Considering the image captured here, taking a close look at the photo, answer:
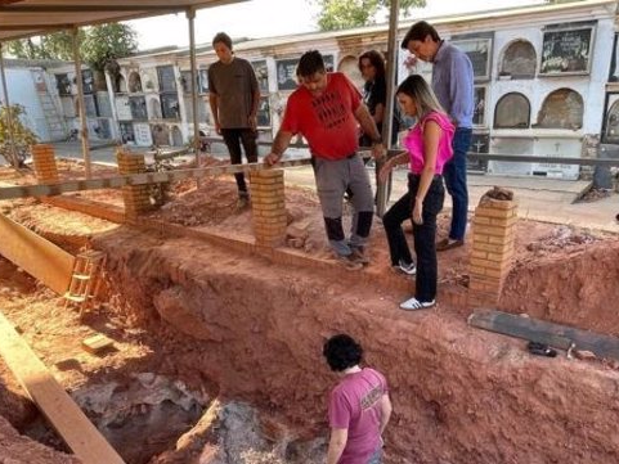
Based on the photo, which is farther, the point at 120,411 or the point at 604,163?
the point at 120,411

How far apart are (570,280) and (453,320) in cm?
95

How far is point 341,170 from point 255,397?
2.37 metres

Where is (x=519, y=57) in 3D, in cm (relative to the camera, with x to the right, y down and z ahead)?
(519, -432, 1110)

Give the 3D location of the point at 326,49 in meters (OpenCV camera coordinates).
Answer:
(0.52, -5.40, 13.71)

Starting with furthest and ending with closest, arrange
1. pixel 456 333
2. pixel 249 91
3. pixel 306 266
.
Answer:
pixel 249 91, pixel 306 266, pixel 456 333

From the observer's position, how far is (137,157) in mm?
6441

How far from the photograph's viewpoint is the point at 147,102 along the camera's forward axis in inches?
763

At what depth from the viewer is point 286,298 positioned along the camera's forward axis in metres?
4.33

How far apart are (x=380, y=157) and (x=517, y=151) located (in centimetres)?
868

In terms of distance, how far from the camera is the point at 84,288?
6334 millimetres

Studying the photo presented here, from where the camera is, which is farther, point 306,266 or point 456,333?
point 306,266

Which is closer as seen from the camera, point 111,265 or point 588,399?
point 588,399

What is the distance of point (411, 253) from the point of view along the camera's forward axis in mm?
4217

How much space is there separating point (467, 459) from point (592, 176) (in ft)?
31.3

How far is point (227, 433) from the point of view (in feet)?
13.6

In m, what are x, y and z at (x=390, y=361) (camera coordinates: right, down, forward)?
(0.65, 1.04, 3.67)

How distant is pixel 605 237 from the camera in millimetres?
4062

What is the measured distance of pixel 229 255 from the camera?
17.4 feet

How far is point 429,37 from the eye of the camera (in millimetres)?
3543

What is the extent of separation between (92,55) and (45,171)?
43.9ft

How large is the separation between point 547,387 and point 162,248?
4.40 meters

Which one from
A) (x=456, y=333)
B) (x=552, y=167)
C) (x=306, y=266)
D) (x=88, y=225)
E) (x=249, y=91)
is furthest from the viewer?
(x=552, y=167)
